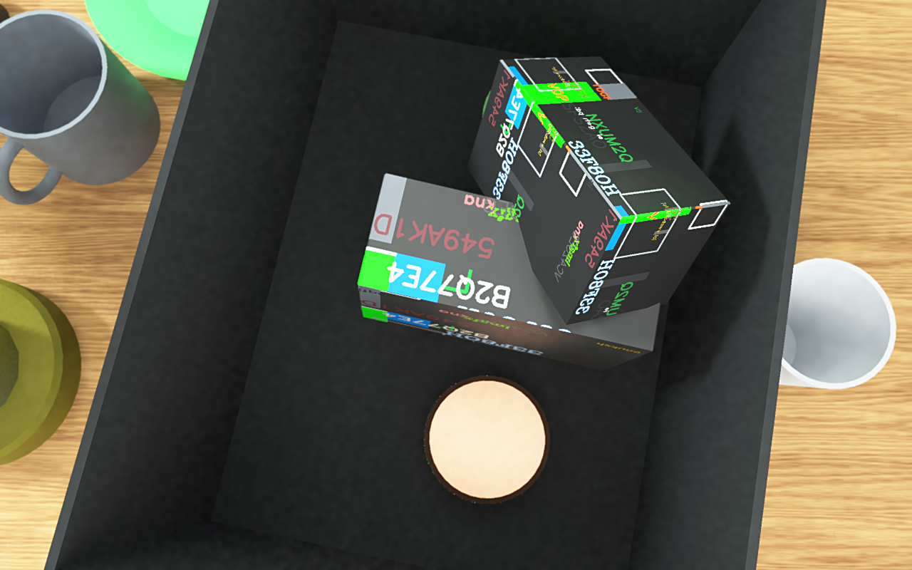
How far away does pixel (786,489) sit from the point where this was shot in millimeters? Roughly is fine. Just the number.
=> 558
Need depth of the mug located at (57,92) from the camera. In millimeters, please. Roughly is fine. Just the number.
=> 612
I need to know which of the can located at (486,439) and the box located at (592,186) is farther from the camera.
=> can
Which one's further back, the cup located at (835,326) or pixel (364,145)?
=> pixel (364,145)
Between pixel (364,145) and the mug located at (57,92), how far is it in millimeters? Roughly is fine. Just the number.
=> 242
